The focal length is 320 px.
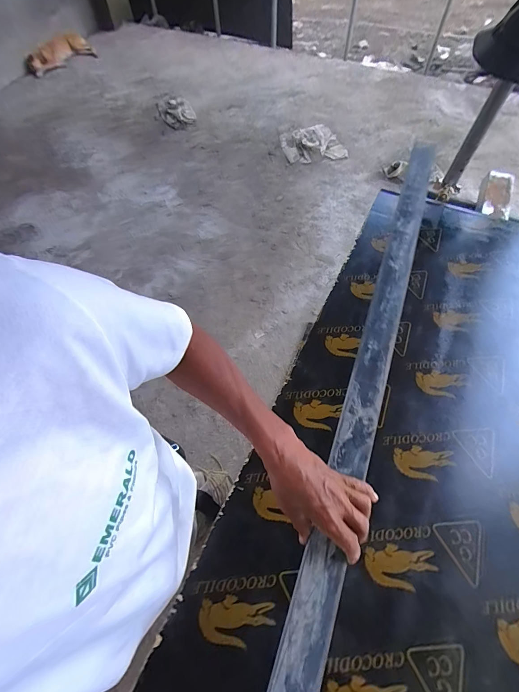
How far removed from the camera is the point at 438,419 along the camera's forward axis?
0.603m

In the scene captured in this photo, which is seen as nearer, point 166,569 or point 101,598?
point 101,598

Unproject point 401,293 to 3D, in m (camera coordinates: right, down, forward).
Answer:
(0.252, -0.095, 0.562)

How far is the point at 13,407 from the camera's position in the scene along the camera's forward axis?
0.512 feet

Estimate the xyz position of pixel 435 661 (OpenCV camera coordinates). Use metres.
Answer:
(0.244, 0.435, 0.438)

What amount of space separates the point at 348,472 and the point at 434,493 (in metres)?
0.221

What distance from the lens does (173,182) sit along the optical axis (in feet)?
7.122

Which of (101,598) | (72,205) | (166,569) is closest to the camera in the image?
(101,598)

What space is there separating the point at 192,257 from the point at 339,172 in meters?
1.226

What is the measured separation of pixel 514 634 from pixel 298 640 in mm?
337

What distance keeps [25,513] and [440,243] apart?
0.971 m

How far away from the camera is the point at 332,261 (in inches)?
73.66

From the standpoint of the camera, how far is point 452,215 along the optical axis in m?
0.887

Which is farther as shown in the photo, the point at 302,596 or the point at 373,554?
the point at 373,554

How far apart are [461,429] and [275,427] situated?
41.1cm

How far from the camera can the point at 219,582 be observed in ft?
1.579

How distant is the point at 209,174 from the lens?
2198 mm

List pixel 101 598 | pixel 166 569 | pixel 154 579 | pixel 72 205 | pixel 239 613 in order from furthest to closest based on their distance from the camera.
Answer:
1. pixel 72 205
2. pixel 239 613
3. pixel 166 569
4. pixel 154 579
5. pixel 101 598

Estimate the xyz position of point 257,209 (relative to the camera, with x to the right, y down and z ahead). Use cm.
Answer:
(-0.9, -89.9, 206.9)

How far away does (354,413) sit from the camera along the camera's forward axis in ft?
1.552

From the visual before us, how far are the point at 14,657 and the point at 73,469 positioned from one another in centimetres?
9.3

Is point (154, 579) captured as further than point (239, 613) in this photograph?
No

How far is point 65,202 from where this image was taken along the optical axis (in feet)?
6.587
